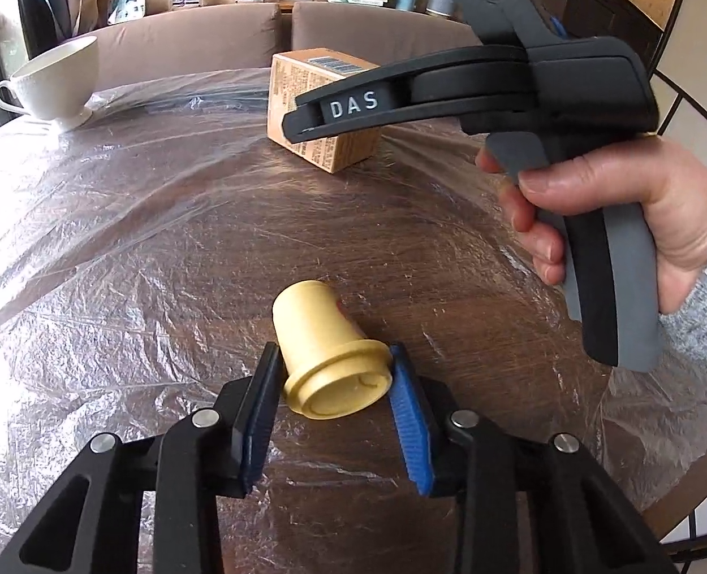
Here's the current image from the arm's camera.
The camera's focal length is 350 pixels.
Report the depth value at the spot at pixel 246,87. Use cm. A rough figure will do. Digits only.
25

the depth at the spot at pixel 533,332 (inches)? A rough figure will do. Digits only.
6

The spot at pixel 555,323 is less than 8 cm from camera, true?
No.

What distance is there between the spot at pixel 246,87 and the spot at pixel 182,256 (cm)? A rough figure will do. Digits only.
19

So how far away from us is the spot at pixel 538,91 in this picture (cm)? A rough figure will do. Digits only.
7

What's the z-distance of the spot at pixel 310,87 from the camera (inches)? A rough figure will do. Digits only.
6

